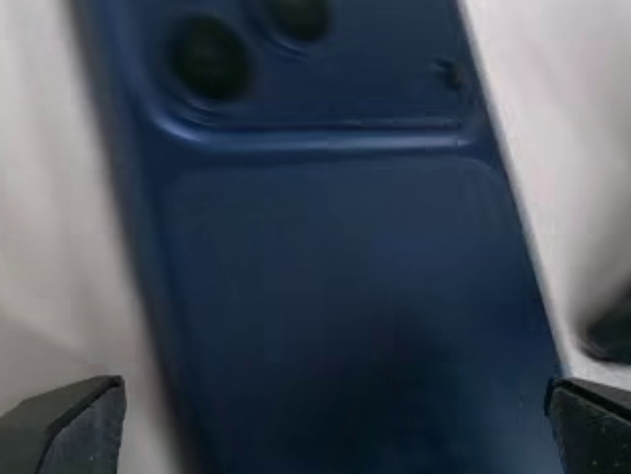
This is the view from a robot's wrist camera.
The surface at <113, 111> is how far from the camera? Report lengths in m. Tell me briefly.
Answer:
Close to 0.109 metres.
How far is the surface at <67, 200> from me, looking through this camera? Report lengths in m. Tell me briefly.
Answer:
Estimated at 0.107 metres.
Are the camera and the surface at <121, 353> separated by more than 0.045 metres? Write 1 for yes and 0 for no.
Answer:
1
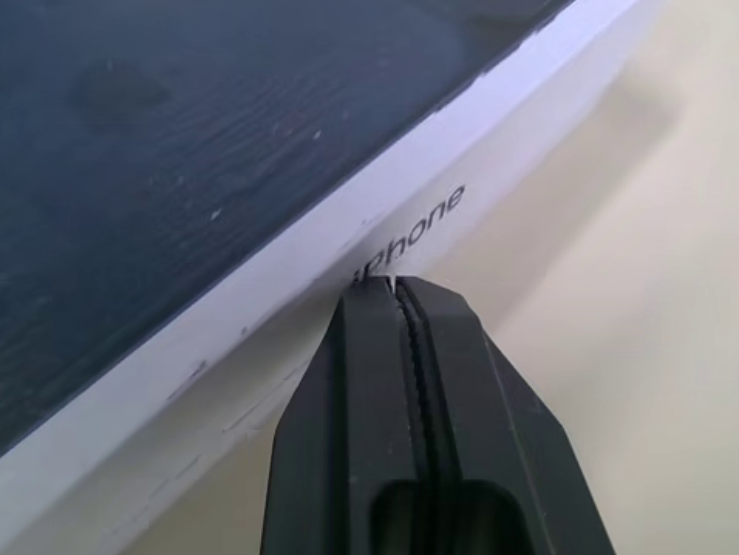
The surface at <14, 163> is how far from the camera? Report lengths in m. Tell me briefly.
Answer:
Close to 0.086 metres.
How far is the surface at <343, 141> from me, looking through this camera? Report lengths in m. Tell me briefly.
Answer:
Estimated at 0.093 metres.
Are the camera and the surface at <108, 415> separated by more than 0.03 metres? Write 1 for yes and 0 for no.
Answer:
1
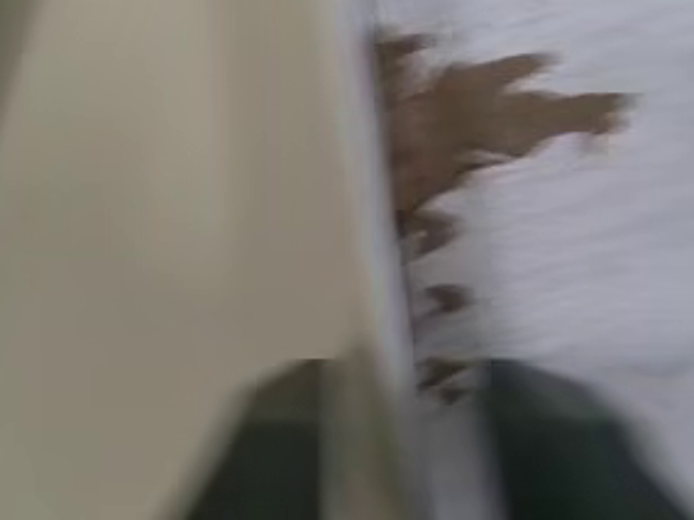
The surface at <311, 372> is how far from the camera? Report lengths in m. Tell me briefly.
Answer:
Close to 0.087 metres.
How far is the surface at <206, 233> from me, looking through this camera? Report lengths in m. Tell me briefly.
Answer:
Estimated at 0.119 metres.
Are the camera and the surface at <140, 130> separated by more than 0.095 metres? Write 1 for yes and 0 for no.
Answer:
1
